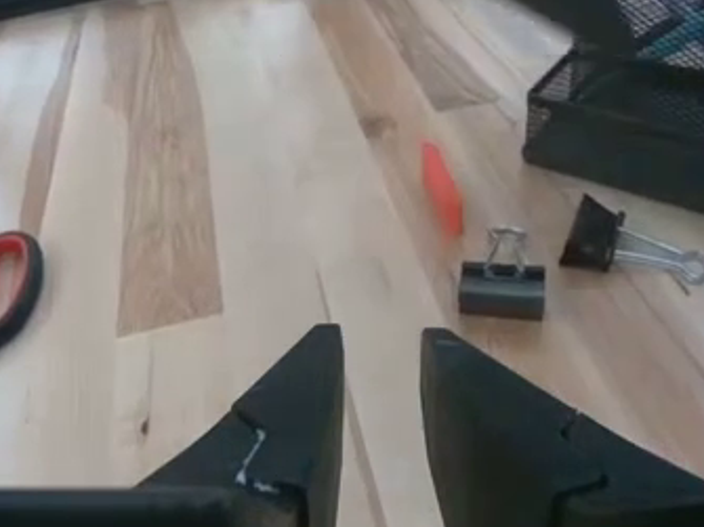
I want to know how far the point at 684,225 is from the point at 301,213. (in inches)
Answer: Roughly 6.7 inches in a straight line.
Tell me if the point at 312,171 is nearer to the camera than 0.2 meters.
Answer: No.
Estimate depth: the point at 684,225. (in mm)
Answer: Looks like 300 millimeters.
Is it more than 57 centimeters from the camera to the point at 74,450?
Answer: No.
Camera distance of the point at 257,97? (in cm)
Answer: About 41.9 centimeters from the camera.
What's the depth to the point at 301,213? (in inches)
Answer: Roughly 13.1 inches.
